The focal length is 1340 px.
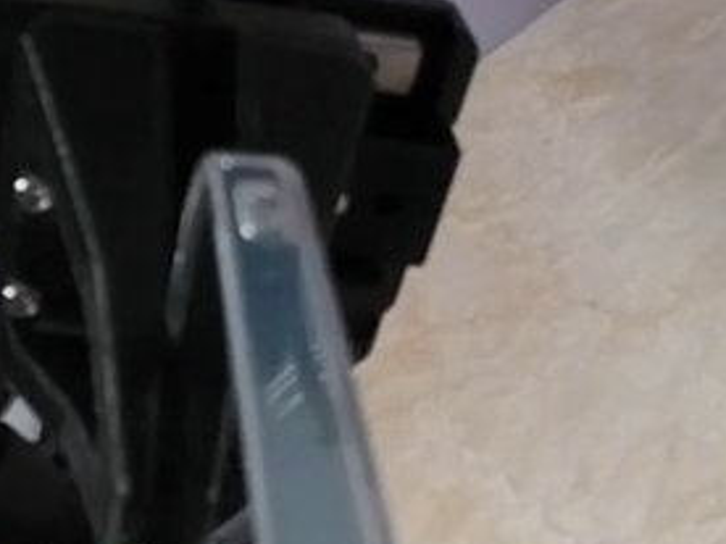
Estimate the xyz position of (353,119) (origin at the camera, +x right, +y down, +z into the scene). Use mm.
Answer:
(-1, -23, 201)

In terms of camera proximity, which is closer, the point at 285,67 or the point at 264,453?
the point at 264,453

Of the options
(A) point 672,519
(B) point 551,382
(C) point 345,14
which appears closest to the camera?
(C) point 345,14

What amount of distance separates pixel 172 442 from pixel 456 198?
1.703ft

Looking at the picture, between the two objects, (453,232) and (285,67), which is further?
(453,232)

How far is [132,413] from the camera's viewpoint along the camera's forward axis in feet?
0.537

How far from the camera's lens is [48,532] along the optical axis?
64.8cm

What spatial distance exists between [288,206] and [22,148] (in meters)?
0.074

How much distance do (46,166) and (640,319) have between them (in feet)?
1.205

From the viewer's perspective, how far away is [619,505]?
0.456 metres

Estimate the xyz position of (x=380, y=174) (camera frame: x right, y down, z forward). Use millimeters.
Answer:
(3, -17, 231)

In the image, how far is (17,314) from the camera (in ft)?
0.681

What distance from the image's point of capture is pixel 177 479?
0.163 metres

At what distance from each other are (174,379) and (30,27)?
0.203ft

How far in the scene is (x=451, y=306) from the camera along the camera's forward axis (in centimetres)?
60.8

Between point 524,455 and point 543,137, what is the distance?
20.9 centimetres

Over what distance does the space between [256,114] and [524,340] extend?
0.376 metres

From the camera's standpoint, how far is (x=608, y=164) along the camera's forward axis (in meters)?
0.608

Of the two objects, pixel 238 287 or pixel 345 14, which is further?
pixel 345 14

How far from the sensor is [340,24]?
8.21 inches

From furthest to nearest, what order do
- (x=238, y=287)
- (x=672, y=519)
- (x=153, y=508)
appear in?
(x=672, y=519)
(x=153, y=508)
(x=238, y=287)

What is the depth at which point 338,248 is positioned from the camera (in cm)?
23.8

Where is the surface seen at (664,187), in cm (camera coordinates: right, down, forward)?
(12.8, -3.6, 56.9)
